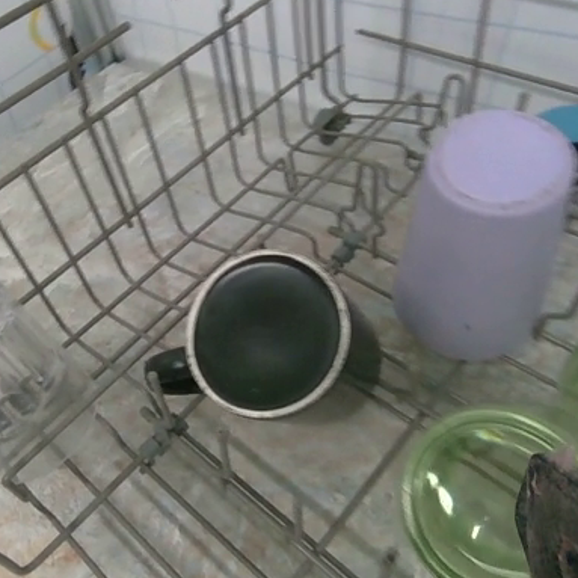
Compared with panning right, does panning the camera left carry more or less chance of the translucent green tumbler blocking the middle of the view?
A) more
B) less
B
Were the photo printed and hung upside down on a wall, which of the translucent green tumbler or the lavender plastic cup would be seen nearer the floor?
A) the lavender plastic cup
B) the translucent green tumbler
A
